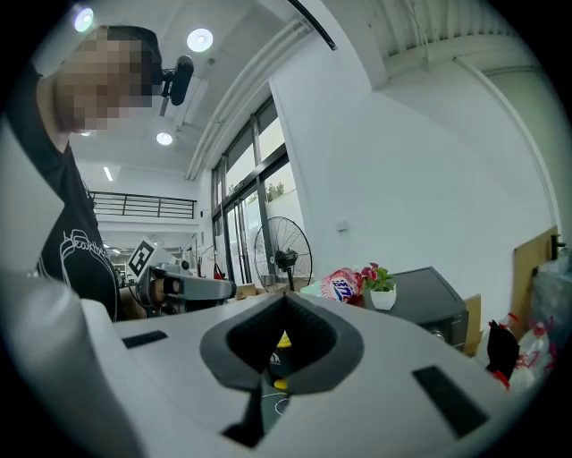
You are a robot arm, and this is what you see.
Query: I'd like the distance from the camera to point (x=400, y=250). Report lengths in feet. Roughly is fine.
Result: 3ft
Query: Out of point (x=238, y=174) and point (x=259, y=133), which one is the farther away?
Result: point (x=238, y=174)
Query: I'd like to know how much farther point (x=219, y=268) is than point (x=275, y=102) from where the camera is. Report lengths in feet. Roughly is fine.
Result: 4ft
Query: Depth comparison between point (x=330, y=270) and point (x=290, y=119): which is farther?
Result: point (x=290, y=119)
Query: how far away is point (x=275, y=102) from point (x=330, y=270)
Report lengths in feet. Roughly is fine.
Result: 9ft
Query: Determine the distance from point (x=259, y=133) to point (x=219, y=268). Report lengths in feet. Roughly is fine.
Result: 11ft
